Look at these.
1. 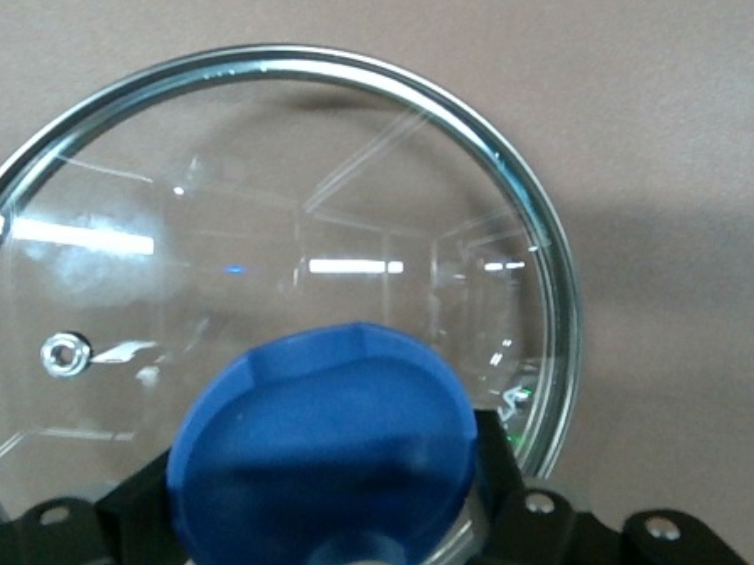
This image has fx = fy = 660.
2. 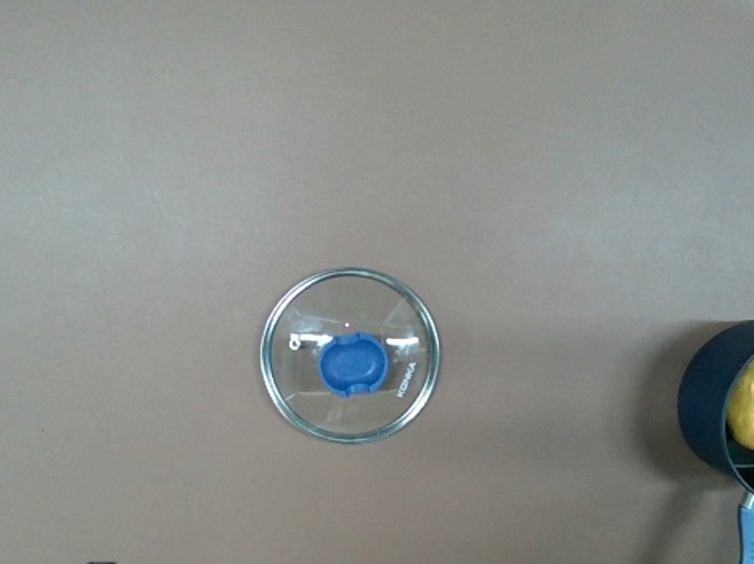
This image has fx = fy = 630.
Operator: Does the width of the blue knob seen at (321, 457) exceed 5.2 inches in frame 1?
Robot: nope
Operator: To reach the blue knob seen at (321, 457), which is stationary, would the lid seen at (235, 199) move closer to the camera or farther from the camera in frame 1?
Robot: closer
